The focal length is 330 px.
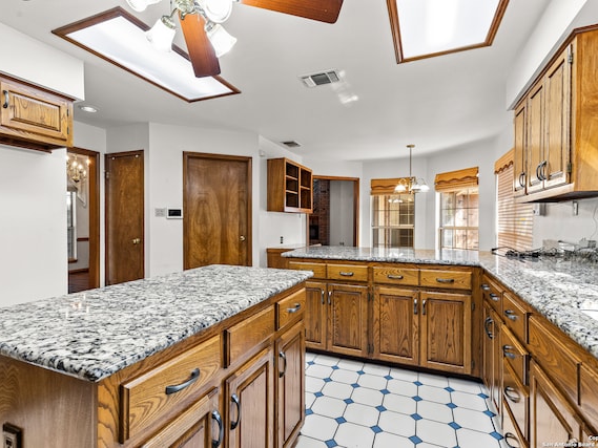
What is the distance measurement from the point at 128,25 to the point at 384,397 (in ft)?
9.78

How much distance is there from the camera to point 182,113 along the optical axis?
3.67 metres

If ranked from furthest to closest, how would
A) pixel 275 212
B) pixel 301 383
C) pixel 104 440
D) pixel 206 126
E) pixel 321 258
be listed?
1. pixel 275 212
2. pixel 206 126
3. pixel 321 258
4. pixel 301 383
5. pixel 104 440

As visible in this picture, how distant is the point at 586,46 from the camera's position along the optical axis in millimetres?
1519

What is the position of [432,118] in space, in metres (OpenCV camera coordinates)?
(1.54, -1.22, 3.80)

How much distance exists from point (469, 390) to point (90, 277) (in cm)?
434

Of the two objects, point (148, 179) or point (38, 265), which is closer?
point (38, 265)

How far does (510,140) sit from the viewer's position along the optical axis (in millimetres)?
3910

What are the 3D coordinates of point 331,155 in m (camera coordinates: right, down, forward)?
(0.60, -1.26, 6.06)

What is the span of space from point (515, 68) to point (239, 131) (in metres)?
3.09

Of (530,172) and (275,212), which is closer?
(530,172)

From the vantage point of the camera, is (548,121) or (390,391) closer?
(548,121)

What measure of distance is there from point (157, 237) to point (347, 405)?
2883mm

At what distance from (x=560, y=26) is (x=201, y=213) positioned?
3738 mm

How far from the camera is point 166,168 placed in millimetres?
3994

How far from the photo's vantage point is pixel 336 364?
276 centimetres

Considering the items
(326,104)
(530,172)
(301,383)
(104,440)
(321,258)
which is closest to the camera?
(104,440)

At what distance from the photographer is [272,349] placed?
1.38m

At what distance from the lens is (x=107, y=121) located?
3.90 meters

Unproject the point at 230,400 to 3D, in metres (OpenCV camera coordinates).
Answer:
(-0.23, 0.58, 1.08)

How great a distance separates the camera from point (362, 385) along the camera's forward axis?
2410 millimetres

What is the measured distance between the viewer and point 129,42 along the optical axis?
91.8 inches

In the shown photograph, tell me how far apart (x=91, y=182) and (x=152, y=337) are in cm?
417
